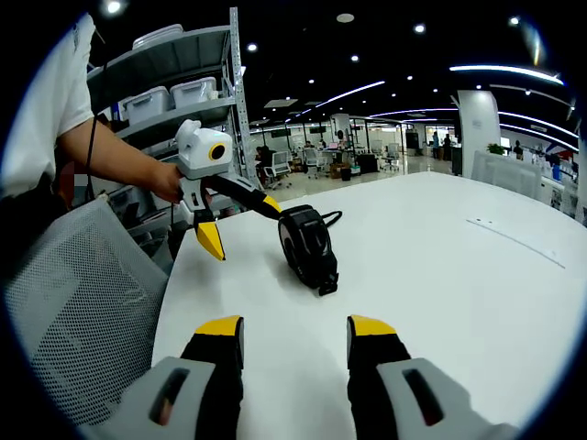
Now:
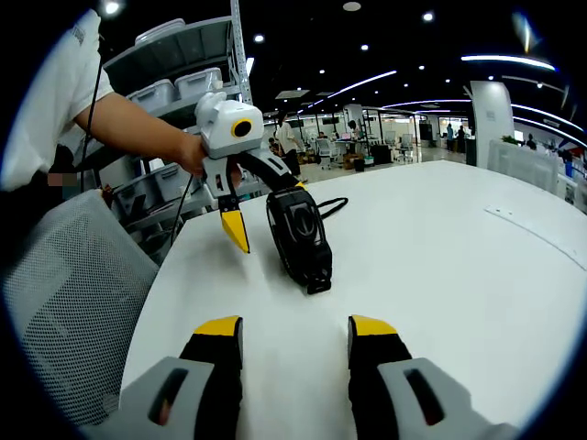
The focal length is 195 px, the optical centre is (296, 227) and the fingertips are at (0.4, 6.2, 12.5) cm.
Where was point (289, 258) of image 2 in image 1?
[302, 267]
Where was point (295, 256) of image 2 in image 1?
[308, 264]
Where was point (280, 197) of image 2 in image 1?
[294, 215]
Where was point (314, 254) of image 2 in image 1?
[322, 262]
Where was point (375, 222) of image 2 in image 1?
[368, 233]
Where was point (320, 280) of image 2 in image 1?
[330, 283]
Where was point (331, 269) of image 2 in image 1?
[337, 275]
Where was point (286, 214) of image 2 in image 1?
[301, 230]
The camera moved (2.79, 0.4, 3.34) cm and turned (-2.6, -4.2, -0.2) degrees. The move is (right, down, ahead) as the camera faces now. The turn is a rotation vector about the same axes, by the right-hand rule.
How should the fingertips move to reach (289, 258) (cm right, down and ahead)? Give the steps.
Same point in image 1: (302, 267)
Lens distortion: small
With the camera's turn undone = (302, 267) rotated by (2.6, 4.2, 0.2) degrees = (316, 258)
Parallax in x = 316 − 289 = 27 px
Pixels from centre = 316 − 296 = 20 px
Depth = (focal length × move right − pixels from centre × move ahead) ÷ parallax = (195 × 2.79 − 20 × 3.34) ÷ 27 = (544.05 − 66.8) ÷ 27 = 477.25 ÷ 27 = 17.7 cm
Right of the camera = (x − centre x) × depth ÷ focal length = (289 − 296) × 17.7 ÷ 195 = -0.6 cm
Down from the camera = (y − centre y) × depth ÷ focal length = (258 − 227) × 17.7 ÷ 195 = 2.8 cm
From the fingertips = (right, down, depth) − fingertips = (-0.6, 2.8, 17.7) − (0.4, 6.2, 12.5) = (-1.0, -3.4, 5.2) cm
If I closed now, would that point be between the fingertips? no
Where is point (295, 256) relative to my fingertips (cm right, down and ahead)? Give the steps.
Same point in image 1: (308, 264)
Lens distortion: small
With the camera's turn undone = (308, 264) rotated by (2.6, 4.2, 0.2) degrees = (322, 255)
Parallax in x = 322 − 295 = 27 px
Pixels from centre = 322 − 296 = 26 px
Depth = (focal length × move right − pixels from centre × move ahead) ÷ parallax = (195 × 2.79 − 26 × 3.34) ÷ 27 = (544.05 − 86.84) ÷ 27 = 457.21 ÷ 27 = 16.9 cm
Right of the camera = (x − centre x) × depth ÷ focal length = (295 − 296) × 16.9 ÷ 195 = -0.1 cm
Down from the camera = (y − centre y) × depth ÷ focal length = (256 − 227) × 16.9 ÷ 195 = 2.5 cm
From the fingertips = (right, down, depth) − fingertips = (-0.1, 2.5, 16.9) − (0.4, 6.2, 12.5) = (-0.5, -3.7, 4.4) cm
If I closed now, would that point be between the fingertips? no
